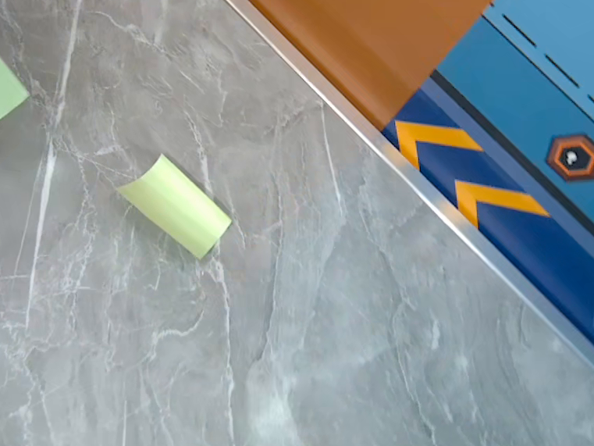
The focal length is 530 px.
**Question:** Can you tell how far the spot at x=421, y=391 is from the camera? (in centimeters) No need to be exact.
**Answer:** 43 cm

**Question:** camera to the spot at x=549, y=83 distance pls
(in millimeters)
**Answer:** 427 mm

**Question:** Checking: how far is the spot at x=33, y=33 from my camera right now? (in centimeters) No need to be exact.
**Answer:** 43 cm

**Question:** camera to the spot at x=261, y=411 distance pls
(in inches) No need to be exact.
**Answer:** 15 in

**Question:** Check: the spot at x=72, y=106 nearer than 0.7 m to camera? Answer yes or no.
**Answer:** yes

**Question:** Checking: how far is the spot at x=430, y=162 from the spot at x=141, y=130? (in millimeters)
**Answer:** 291 mm

